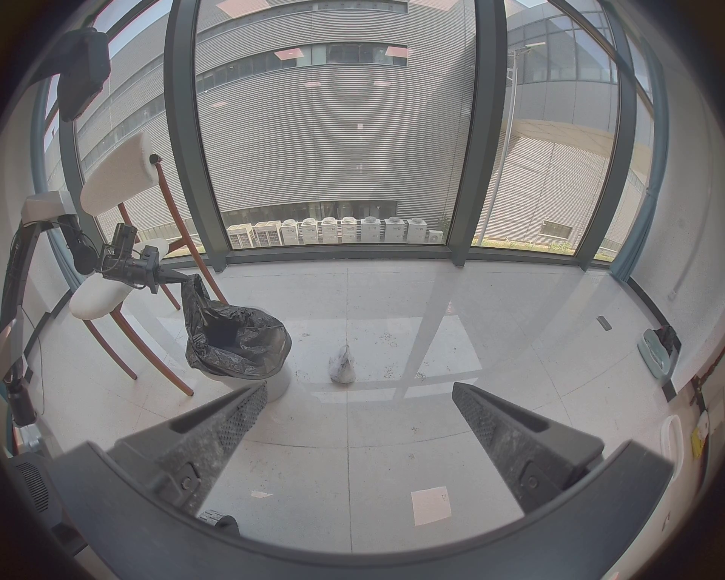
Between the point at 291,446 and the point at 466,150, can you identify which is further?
the point at 466,150

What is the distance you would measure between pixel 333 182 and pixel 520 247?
138.0 centimetres

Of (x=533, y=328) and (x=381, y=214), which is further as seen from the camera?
(x=381, y=214)

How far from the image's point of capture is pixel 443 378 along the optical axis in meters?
0.597

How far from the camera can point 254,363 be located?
374 millimetres

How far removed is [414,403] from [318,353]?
1.192ft

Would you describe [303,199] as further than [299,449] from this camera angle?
Yes

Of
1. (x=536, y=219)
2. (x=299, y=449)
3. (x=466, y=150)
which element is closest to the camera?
(x=299, y=449)

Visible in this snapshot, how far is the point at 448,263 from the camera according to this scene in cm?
110.6

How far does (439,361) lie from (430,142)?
1.004 m

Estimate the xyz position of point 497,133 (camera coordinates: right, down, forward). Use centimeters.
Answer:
(62.4, -71.4, 62.8)

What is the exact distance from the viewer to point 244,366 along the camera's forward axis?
1.181ft

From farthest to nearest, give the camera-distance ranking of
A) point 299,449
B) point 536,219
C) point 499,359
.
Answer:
1. point 536,219
2. point 499,359
3. point 299,449

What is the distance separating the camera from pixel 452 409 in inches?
20.23

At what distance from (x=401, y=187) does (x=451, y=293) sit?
0.608 metres

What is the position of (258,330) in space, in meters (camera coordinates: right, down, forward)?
(-0.245, 0.095, 0.423)

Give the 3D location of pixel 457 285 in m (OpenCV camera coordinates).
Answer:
(0.498, -0.023, 0.956)

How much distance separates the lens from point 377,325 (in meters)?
0.764

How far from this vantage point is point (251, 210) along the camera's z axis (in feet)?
3.141

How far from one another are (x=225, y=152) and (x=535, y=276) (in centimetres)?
199.2

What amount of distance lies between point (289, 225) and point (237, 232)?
336mm

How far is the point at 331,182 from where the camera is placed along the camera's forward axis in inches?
36.09

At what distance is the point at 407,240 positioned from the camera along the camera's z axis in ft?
3.747
